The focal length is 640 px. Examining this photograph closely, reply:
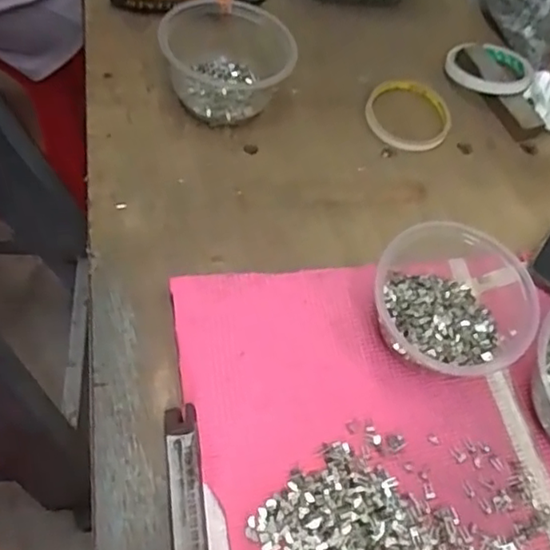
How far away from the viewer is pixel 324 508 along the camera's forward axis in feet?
1.300

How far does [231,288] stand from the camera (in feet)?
1.529

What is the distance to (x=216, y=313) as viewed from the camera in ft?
1.479

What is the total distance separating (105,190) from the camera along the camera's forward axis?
0.500 metres

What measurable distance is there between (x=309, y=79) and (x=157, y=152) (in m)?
0.171

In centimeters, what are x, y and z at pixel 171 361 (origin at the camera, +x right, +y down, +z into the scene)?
(-7.1, 6.0, 44.4)

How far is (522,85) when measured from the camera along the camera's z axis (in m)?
0.628

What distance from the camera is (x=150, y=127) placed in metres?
0.559

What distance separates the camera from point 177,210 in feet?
1.688

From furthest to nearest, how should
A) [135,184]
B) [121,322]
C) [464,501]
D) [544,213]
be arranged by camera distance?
[544,213] → [135,184] → [121,322] → [464,501]

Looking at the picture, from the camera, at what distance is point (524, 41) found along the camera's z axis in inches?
26.67

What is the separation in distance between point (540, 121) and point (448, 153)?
0.339 ft

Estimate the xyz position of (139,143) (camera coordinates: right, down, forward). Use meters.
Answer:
(-0.115, -0.112, 0.543)

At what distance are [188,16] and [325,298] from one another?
0.296m

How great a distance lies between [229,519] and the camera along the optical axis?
1.283 feet

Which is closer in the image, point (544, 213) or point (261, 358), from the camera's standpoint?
point (261, 358)

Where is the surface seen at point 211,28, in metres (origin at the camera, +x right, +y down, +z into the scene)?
(-0.059, -0.228, 0.587)

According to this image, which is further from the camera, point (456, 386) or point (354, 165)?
point (354, 165)

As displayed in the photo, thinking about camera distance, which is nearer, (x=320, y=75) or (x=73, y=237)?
(x=320, y=75)

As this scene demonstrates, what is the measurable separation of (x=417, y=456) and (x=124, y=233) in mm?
273

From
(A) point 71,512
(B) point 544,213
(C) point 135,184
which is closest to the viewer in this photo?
(C) point 135,184

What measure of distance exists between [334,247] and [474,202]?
0.140 meters

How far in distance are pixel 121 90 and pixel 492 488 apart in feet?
1.485
